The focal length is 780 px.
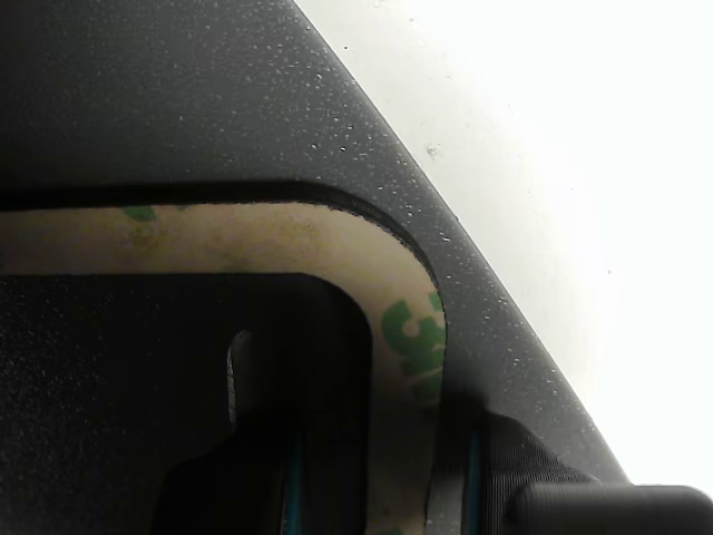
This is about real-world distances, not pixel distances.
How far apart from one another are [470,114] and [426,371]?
0.04m

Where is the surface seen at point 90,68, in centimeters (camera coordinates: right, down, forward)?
(-3.7, -2.9, 9.2)

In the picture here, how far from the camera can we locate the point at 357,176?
0.10 meters

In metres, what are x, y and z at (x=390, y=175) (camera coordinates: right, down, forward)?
(0.003, -0.015, 0.104)

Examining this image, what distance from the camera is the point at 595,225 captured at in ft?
0.37

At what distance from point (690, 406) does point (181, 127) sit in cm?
10.4

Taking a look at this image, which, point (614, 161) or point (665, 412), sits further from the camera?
point (665, 412)

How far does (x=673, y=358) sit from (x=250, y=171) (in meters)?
0.08

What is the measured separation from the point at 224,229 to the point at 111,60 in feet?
0.09

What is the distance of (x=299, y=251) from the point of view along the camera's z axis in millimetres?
101

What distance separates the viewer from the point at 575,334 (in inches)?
4.83

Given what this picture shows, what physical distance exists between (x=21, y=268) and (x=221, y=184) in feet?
0.10

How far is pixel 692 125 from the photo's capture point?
10.6 centimetres

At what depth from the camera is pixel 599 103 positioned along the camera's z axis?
0.10 meters

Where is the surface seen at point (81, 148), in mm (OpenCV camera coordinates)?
(-39, -19, 97)

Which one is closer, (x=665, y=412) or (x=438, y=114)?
(x=438, y=114)

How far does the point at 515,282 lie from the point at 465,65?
35 mm

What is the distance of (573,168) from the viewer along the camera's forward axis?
0.356 feet

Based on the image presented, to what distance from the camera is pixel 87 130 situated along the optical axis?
96 millimetres

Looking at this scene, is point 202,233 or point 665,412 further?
point 665,412

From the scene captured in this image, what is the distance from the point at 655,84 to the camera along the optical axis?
0.337 ft
